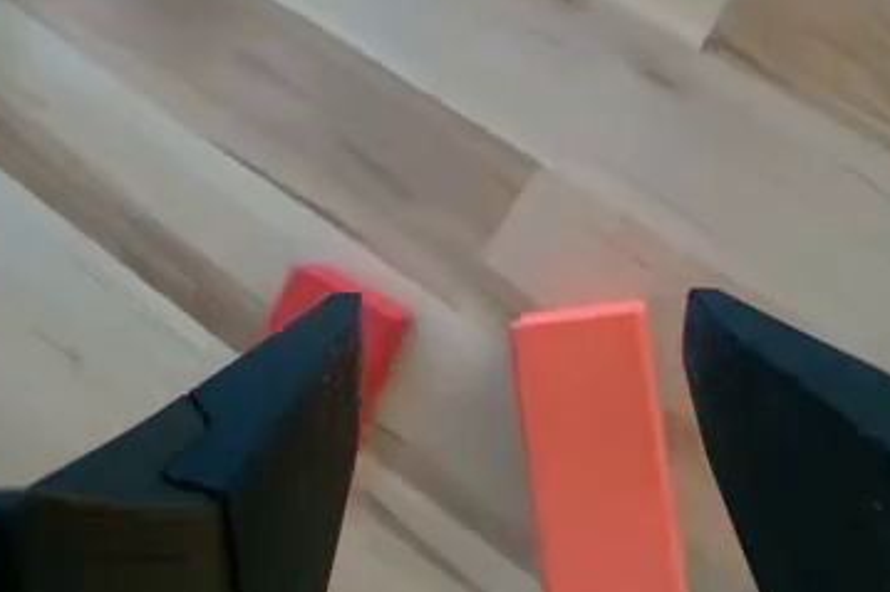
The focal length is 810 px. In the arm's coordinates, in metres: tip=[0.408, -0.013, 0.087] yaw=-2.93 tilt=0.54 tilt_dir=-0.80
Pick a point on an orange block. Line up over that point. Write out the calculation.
Orange block: pixel (581, 348)
Where the gripper would land: (599, 300)
Error right in the picture ≈ -0.003 m
Error up in the picture ≈ -0.010 m
Picture right, in the arm's axes = (cos(yaw), sin(yaw)) = (cos(-2.93), sin(-2.93)) = (-0.978, -0.210)
Picture up, in the arm's axes = (-sin(yaw), cos(yaw)) = (0.210, -0.978)
Move = error right × picture right + error up × picture up = -0.003 × (-0.978, -0.210) + (-0.010) × (0.210, -0.978) = (0.001, 0.010) m
Target = tip + move = (0.408, -0.013) + (0.001, 0.010) = (0.409, -0.003) m
Length of the move = √(0.001² + 0.010²) = 0.010 m
Lined up to begin with (within 0.02 m)? 0.010 < 0.02, so yes
